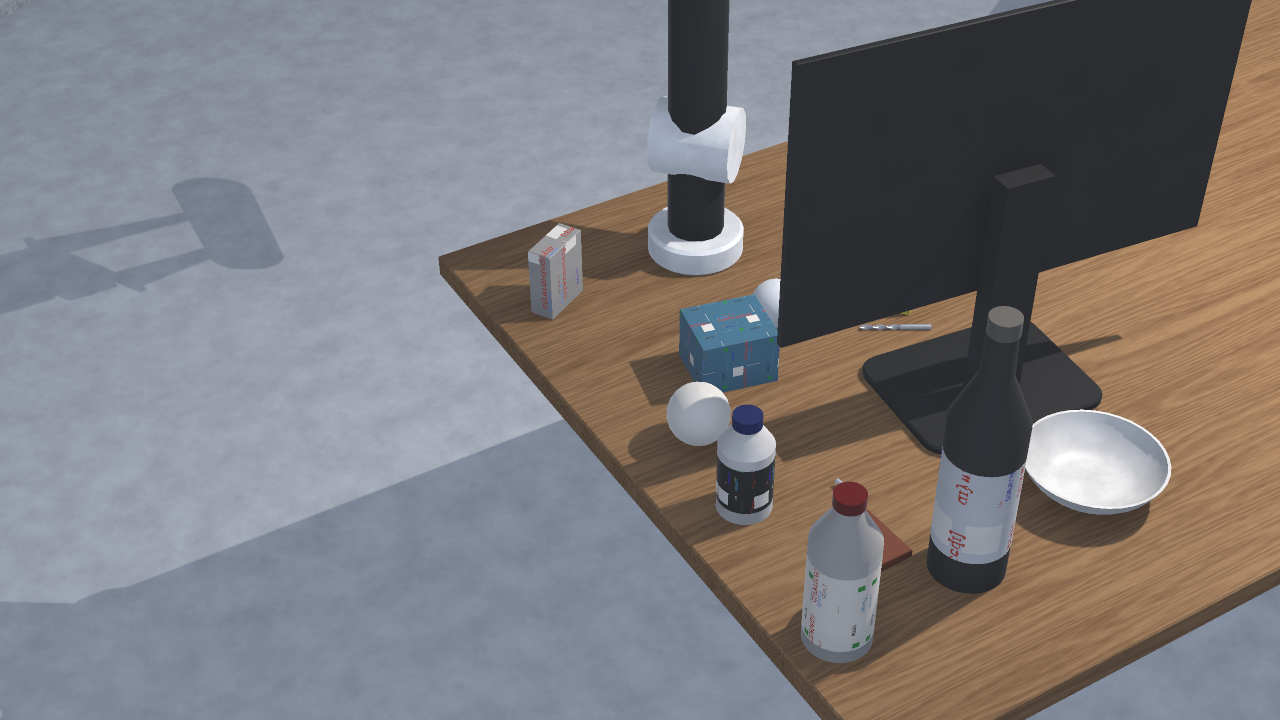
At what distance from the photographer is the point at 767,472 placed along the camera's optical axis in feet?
5.341

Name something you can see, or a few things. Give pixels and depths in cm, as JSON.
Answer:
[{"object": "bottle", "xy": [982, 466], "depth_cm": 148.6}, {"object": "monitor", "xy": [994, 177], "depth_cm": 163.8}]

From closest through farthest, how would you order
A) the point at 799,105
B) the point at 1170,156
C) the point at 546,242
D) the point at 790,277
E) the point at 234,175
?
the point at 799,105 < the point at 790,277 < the point at 1170,156 < the point at 546,242 < the point at 234,175

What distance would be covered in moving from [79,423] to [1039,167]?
1837 millimetres

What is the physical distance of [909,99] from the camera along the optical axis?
1537 millimetres

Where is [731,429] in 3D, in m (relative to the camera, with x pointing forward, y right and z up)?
(1.617, 0.088, -0.067)

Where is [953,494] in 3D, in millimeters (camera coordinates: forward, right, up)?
(1523, 285, -122)

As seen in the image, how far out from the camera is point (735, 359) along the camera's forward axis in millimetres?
1797

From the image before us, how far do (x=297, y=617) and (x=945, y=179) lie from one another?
1327 millimetres

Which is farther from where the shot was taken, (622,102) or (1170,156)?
(622,102)

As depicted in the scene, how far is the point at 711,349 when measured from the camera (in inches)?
69.97

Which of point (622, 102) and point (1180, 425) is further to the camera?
point (622, 102)

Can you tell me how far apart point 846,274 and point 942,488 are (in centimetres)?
23.6

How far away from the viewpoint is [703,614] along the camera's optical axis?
250.6 cm

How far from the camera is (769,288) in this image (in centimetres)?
187.7

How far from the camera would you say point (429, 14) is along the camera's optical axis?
4.023 metres

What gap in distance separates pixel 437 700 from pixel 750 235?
83.2cm

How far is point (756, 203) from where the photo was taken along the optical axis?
2.110 m
